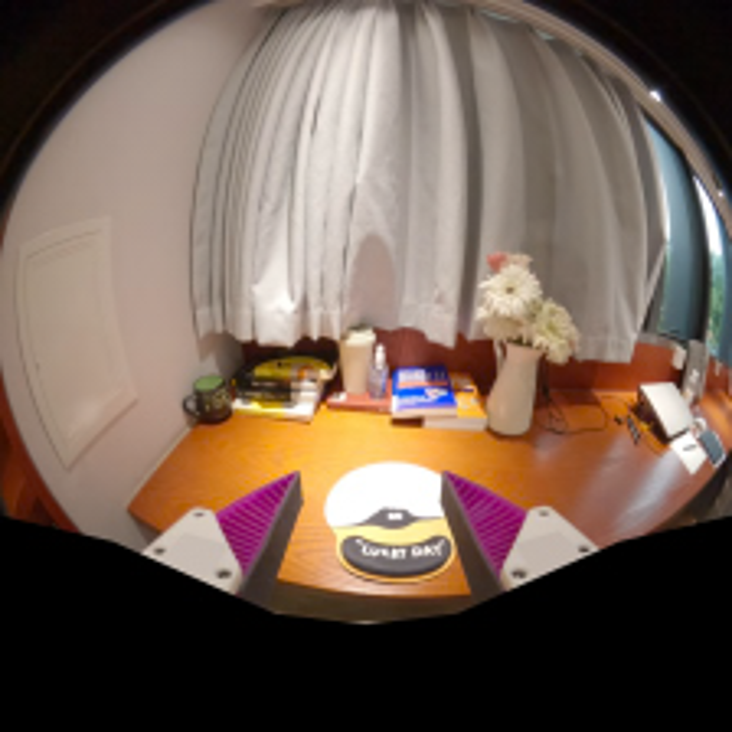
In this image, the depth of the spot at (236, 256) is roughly 54.0cm.
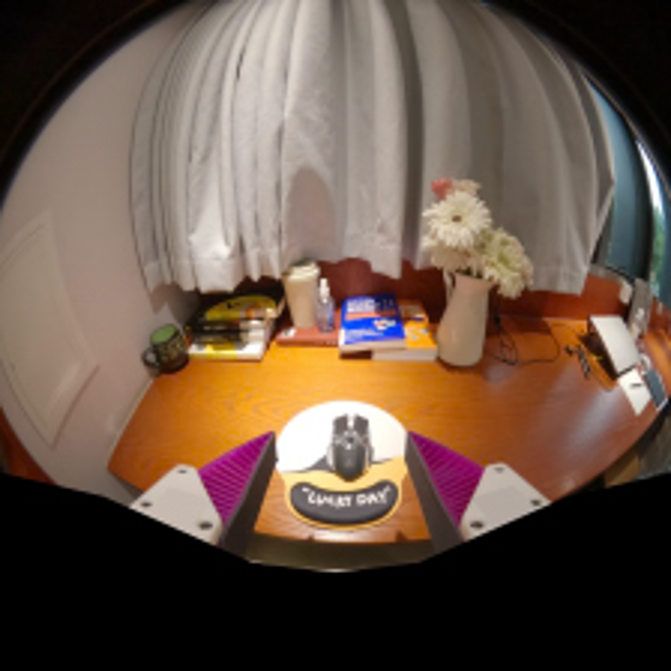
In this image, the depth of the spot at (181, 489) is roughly 7.7cm.
